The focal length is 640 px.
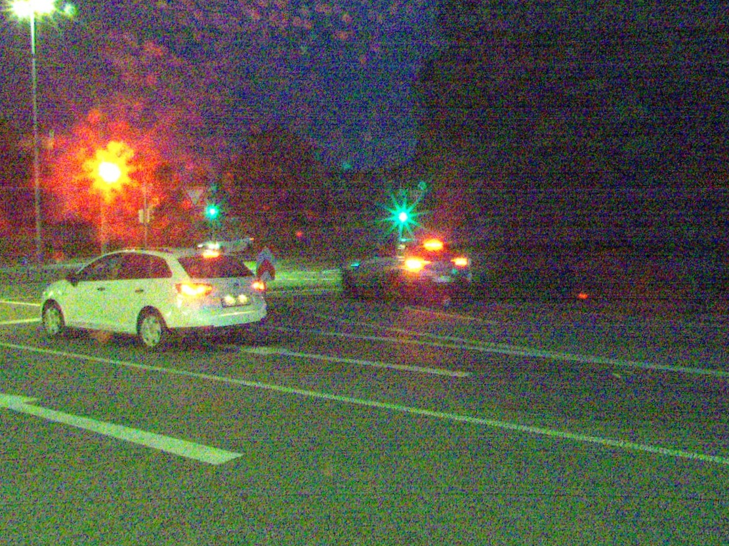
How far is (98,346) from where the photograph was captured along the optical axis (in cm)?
992

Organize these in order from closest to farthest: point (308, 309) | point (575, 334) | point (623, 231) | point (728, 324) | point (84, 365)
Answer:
1. point (84, 365)
2. point (575, 334)
3. point (728, 324)
4. point (308, 309)
5. point (623, 231)

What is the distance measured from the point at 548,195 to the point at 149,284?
16.3 metres

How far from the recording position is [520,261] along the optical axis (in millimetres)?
23221

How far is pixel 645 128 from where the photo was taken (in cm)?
1798

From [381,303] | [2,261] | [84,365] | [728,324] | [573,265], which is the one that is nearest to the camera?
[84,365]

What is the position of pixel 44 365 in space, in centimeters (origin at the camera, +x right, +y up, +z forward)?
(-392, -108, 844)

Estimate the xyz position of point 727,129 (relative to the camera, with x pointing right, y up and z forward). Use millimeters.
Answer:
(9157, 3468, 15332)

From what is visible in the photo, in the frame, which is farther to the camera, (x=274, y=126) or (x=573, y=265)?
(x=274, y=126)

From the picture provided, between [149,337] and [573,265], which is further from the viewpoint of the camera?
[573,265]

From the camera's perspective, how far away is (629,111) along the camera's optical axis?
592 inches

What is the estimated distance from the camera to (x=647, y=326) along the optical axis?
11758 millimetres

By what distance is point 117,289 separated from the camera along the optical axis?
9.87 metres

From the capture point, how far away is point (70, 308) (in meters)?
10.6

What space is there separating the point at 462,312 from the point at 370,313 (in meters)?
2.08

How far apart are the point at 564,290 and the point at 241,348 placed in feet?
41.0

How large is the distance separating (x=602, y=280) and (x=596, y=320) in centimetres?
684

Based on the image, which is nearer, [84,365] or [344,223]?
[84,365]

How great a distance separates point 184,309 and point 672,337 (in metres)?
7.72

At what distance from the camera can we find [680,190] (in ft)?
54.9

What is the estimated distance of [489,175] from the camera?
27.0 metres

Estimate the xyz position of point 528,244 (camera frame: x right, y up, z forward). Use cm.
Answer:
(593, 97, 2276)

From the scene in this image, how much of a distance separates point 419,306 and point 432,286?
740 millimetres
